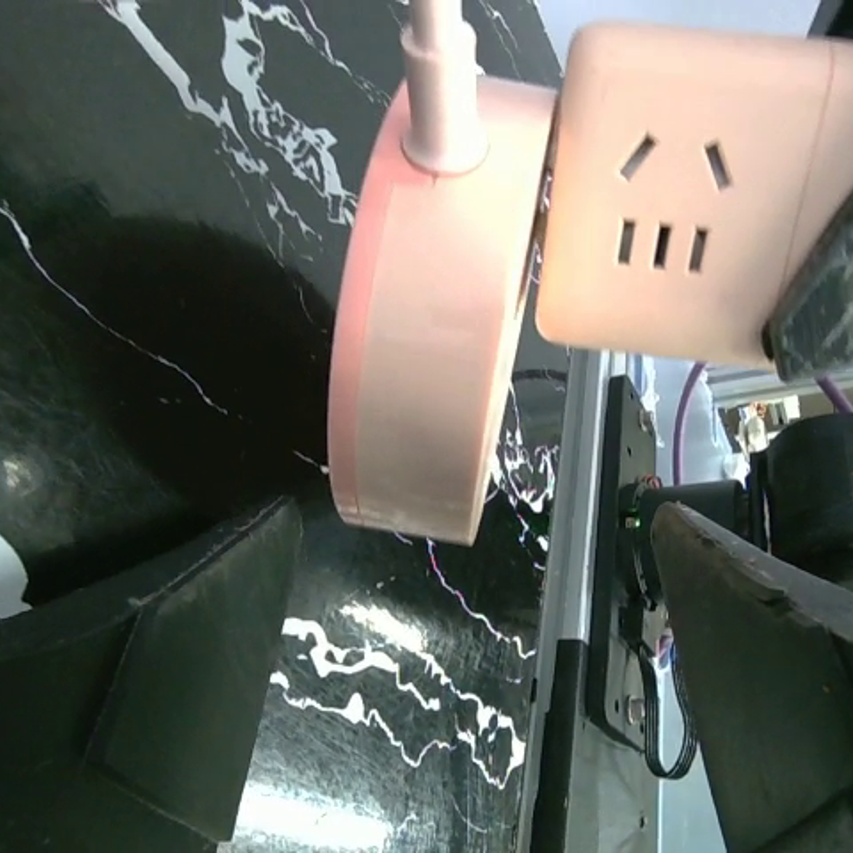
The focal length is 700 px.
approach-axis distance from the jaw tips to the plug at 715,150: 2.8 centimeters
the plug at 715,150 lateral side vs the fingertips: right
